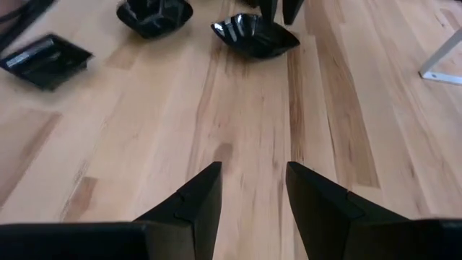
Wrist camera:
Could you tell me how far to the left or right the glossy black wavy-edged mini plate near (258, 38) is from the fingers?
Right: 0.8 inches.
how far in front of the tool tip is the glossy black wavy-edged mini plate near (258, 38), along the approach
9.0 inches.
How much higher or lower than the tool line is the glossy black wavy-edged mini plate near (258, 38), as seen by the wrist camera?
Up: 2.4 inches.
